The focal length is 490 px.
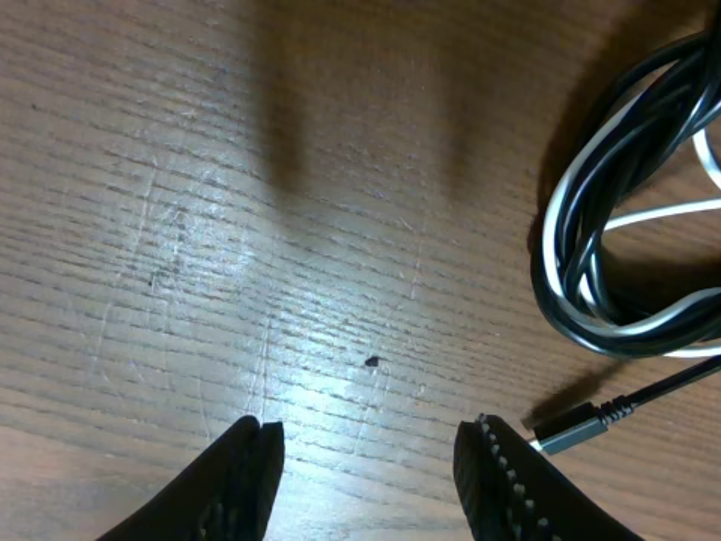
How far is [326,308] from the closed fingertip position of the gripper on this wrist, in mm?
53

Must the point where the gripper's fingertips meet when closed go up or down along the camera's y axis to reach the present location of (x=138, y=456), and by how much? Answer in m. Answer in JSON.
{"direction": "down", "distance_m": 0.027}

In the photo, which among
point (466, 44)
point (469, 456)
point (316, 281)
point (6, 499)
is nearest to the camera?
point (469, 456)

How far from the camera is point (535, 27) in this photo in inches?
4.47

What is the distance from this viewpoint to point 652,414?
0.553 feet

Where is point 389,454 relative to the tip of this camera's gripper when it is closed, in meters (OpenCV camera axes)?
(0.009, 0.030, 0.072)

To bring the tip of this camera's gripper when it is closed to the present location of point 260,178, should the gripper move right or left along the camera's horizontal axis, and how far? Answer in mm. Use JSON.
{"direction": "left", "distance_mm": 27}

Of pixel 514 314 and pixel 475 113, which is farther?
pixel 514 314

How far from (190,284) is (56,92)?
56mm

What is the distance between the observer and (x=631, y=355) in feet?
0.446

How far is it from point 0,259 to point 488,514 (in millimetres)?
134

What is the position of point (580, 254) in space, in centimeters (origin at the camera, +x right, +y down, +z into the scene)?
(5.6, -0.4, 12.3)

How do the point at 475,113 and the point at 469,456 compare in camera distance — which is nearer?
the point at 469,456

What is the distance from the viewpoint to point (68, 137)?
11.8cm

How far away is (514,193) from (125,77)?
0.100 m

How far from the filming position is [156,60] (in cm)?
11.2

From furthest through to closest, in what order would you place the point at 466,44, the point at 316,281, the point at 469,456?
the point at 316,281 → the point at 466,44 → the point at 469,456

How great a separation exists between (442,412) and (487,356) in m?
0.025

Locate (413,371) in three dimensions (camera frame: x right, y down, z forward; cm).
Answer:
(1.7, 3.2, 15.4)

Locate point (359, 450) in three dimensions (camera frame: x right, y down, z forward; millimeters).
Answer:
(0, 61, 166)

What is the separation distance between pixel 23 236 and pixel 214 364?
0.061m

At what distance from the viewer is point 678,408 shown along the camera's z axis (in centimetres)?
16.8

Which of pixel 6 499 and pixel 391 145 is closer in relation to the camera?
pixel 391 145

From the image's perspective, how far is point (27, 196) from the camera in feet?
0.404

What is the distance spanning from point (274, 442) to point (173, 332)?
0.057m

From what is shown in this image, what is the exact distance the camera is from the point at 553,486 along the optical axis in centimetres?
6.8

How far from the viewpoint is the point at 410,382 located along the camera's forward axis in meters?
0.155
